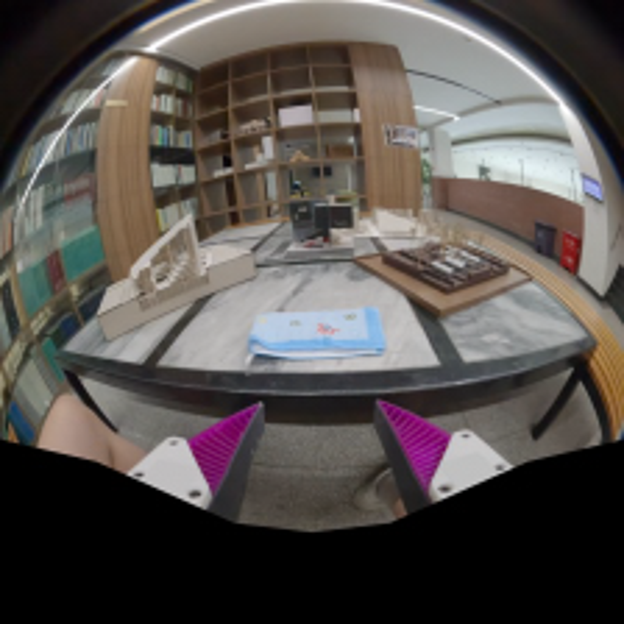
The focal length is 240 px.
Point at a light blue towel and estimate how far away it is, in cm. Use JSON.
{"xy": [318, 335], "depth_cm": 44.7}
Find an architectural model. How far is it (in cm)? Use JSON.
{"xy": [160, 271], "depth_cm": 68.6}
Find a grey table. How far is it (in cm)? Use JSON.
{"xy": [168, 349], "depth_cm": 46.7}
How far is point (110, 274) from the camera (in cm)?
147.9
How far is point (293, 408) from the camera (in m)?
0.360
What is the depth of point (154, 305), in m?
0.595
